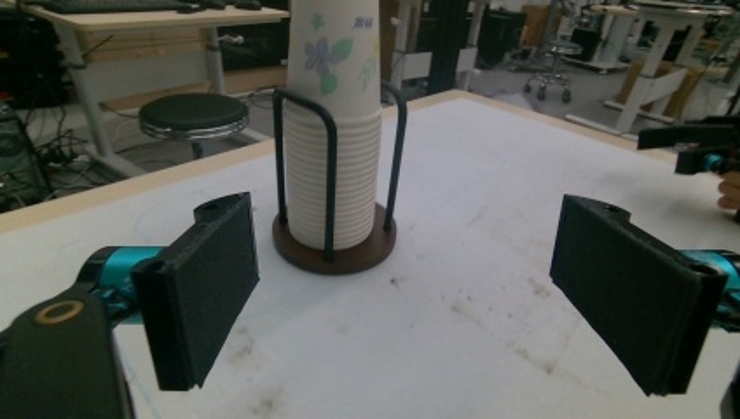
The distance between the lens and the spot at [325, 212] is 284 millimeters.
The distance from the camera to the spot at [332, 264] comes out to 291 millimeters.
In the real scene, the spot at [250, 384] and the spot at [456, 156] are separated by 381 millimeters, point to point.
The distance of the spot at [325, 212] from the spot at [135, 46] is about 1688 millimeters.
